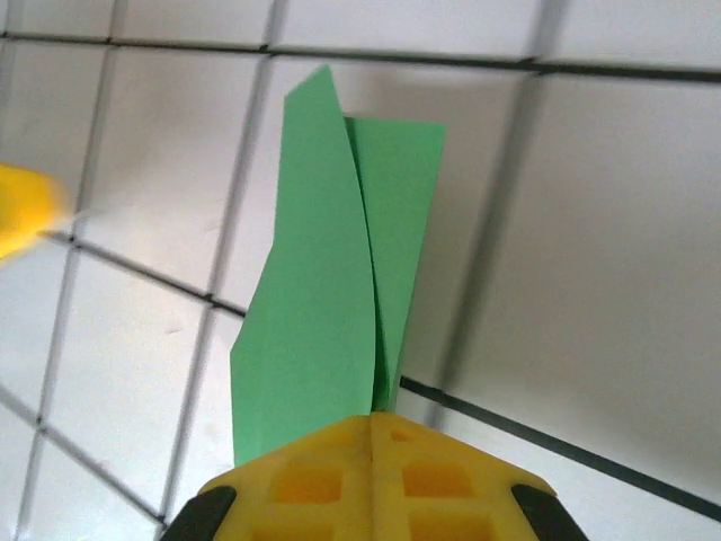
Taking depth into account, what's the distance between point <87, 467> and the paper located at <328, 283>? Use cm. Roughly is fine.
18 cm

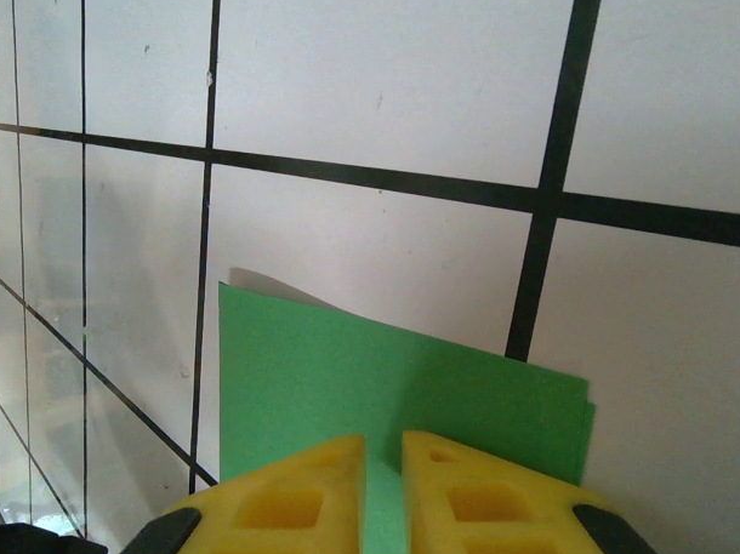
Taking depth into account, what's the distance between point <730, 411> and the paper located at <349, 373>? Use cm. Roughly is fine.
7 cm

